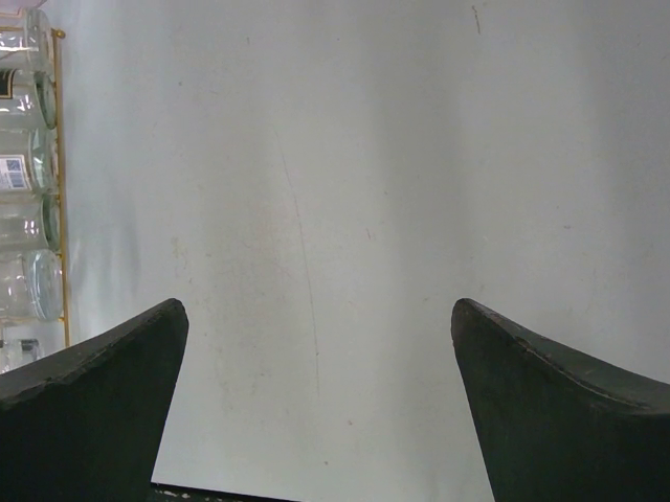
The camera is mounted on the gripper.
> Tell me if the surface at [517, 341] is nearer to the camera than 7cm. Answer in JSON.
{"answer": false}
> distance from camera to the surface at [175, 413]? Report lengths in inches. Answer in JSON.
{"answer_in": 19.2}
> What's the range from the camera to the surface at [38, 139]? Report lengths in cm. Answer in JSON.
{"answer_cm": 56.6}
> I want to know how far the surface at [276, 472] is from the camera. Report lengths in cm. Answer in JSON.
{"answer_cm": 42.1}
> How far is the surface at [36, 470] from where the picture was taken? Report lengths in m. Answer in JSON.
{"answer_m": 0.071}
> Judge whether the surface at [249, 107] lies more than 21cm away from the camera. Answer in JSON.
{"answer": true}
